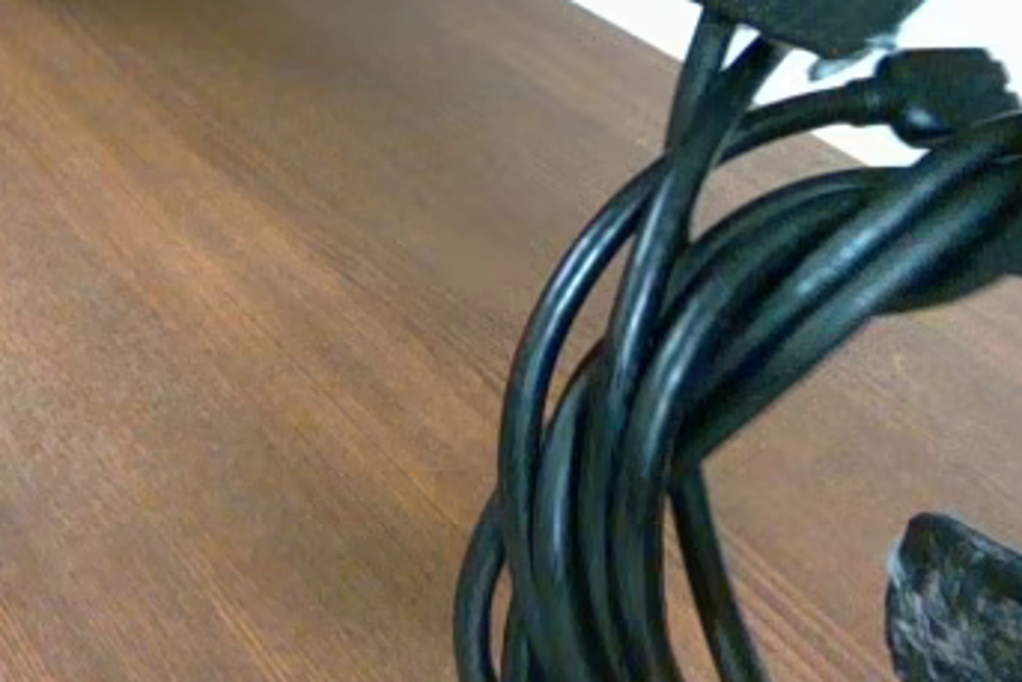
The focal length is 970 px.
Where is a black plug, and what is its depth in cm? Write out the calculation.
Position in the image: (949, 87)
Edge pixels: (888, 110), (999, 65)
Span in pixels = √((999 − 888)² + (110 − 65)²) = 120 px
Real span ≈ 1.4 cm
Distance from the camera = focal length × real span ÷ span in pixels = 970 × 1.4 ÷ 120 = 11.3 cm
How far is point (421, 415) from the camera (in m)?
0.48
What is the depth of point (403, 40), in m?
0.79
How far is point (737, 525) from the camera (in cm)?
45.3
